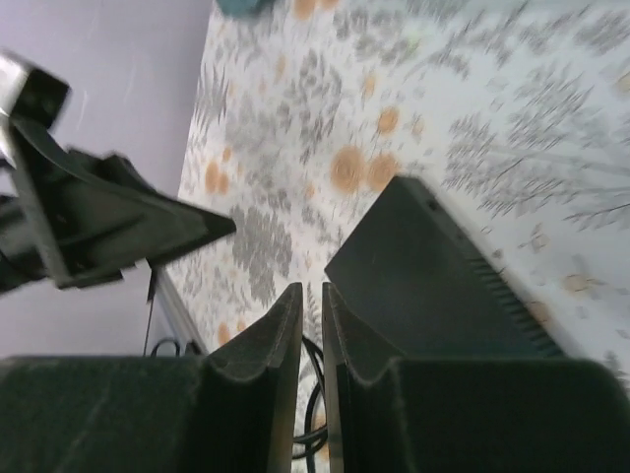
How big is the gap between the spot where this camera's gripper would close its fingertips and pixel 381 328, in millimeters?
126

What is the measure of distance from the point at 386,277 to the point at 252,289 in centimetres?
23.2

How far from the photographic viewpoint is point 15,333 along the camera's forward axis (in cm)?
66.0

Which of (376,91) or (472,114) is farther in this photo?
(376,91)

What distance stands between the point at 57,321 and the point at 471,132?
75.6 cm

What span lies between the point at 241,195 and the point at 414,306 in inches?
11.60

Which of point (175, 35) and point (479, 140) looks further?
point (175, 35)

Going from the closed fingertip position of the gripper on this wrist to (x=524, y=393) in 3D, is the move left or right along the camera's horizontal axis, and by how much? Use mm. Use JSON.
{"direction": "right", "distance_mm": 18}

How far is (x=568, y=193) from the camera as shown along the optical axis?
0.639ft

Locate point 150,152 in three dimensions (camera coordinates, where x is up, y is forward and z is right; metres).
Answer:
(0.145, 0.632, -0.271)

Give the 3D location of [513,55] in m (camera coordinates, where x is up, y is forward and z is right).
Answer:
(0.105, 0.216, 0.112)

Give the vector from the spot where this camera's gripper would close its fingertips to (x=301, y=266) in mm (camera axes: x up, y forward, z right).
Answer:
(-6, 225, -12)

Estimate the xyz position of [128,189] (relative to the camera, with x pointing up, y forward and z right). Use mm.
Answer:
(31, 236, -115)

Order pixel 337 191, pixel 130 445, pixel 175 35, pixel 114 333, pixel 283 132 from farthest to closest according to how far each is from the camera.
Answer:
pixel 114 333 → pixel 175 35 → pixel 283 132 → pixel 337 191 → pixel 130 445

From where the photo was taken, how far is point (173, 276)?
2.207 ft

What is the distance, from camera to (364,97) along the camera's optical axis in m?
0.308

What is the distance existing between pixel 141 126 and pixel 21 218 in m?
0.402

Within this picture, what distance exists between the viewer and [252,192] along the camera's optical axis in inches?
17.82

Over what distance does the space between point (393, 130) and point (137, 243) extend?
0.631 feet

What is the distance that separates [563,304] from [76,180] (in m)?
0.284

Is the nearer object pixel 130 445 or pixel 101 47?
pixel 130 445

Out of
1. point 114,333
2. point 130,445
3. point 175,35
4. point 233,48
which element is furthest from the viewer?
point 114,333

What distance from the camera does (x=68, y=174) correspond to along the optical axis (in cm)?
23.1

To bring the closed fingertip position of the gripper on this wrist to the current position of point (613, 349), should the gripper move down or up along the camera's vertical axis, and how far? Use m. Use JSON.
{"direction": "down", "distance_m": 0.032}

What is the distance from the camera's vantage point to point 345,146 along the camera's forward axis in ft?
1.069

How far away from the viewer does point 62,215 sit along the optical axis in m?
0.232

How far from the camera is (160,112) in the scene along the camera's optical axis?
24.03 inches
